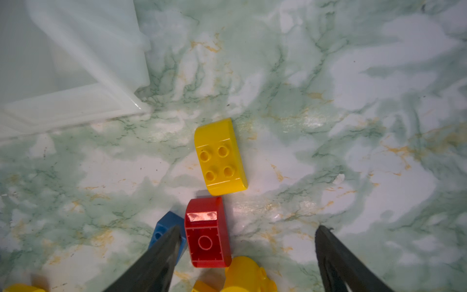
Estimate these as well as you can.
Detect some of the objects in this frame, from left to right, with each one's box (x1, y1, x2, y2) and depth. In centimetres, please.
1. red toy brick: [185, 196, 232, 268]; 14.2 cm
2. yellow toy brick: [194, 118, 248, 196]; 13.2 cm
3. yellow toy brick: [221, 256, 277, 292]; 14.7 cm

